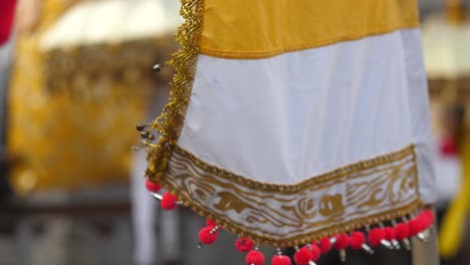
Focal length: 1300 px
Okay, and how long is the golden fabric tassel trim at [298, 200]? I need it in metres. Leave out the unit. 0.26
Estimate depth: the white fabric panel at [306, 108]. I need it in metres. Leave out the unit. 1.34
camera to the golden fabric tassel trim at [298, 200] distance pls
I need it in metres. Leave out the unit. 1.33
